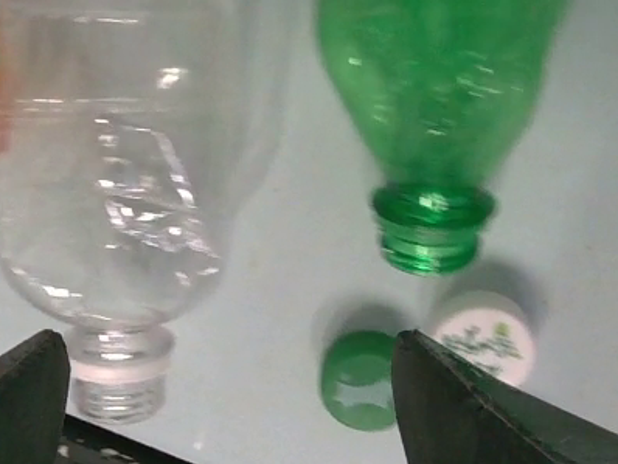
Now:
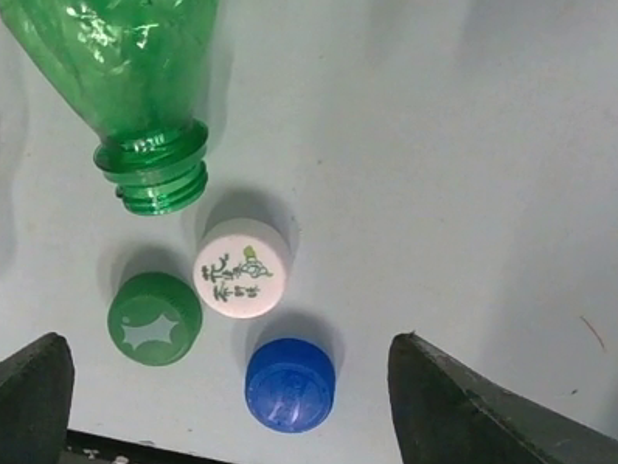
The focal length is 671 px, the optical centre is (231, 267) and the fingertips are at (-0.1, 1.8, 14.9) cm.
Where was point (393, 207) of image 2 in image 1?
out of view
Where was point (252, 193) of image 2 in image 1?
[506, 268]
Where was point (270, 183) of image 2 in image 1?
[530, 261]
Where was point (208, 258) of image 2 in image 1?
[453, 328]
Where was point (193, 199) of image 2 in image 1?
[460, 269]
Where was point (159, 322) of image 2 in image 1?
[379, 385]
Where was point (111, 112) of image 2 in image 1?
[405, 161]
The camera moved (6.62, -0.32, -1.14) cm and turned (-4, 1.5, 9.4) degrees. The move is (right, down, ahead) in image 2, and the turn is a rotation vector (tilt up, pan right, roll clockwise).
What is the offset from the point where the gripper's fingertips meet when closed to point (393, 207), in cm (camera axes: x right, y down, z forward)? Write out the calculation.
In image 1: out of view, so can't triangulate
Depth: about 20.1 cm
Right of the camera = (x - centre x) * depth / focal length = (393 - 231) * 20.1 / 671 = 4.9 cm
Down from the camera = (y - centre y) * depth / focal length = (207 - 267) * 20.1 / 671 = -1.8 cm
From the fingertips = (right, down, depth) - fingertips = (4.9, -1.8, 20.1) - (-0.1, 1.8, 14.9) = (5.0, -3.6, 5.2) cm
Would the fingertips close on that exact spot? no
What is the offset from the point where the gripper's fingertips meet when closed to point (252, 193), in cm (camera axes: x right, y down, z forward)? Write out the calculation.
In image 1: (506, 268)
Lens distortion: small
With the camera's turn undone = (506, 268) rotated by (4, -1.5, -9.4) degrees = (480, 178)
Shift in x = 480 - 252 = 228 px
Pixels from centre = 480 - 231 = 249 px
Depth = (focal length * move right - pixels from centre * move ahead) / shift = (671 * 6.62 - 249 * (-1.14)) / 228 = (4442.02 - (-283.86)) / 228 = 4725.88 / 228 = 20.7 cm
Right of the camera = (x - centre x) * depth / focal length = (252 - 231) * 20.7 / 671 = 0.6 cm
Down from the camera = (y - centre y) * depth / focal length = (193 - 267) * 20.7 / 671 = -2.3 cm
From the fingertips = (right, down, depth) - fingertips = (0.6, -2.3, 20.7) - (-0.1, 1.8, 14.9) = (0.7, -4.1, 5.8) cm
Would the fingertips close on that exact spot? no
